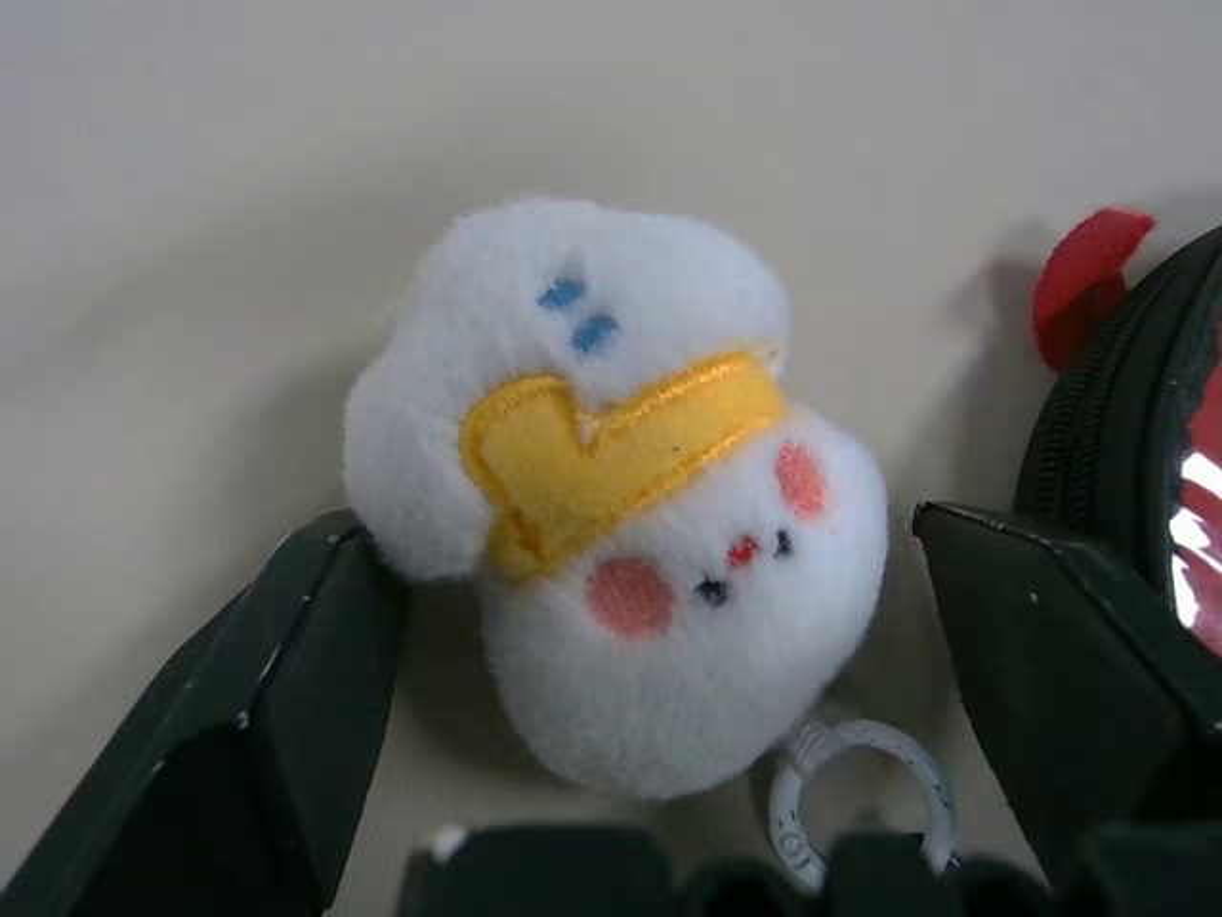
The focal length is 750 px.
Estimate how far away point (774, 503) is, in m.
0.081
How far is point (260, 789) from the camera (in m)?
0.060
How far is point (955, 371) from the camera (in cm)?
12.4
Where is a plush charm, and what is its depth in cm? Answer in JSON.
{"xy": [621, 488], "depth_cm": 7.7}
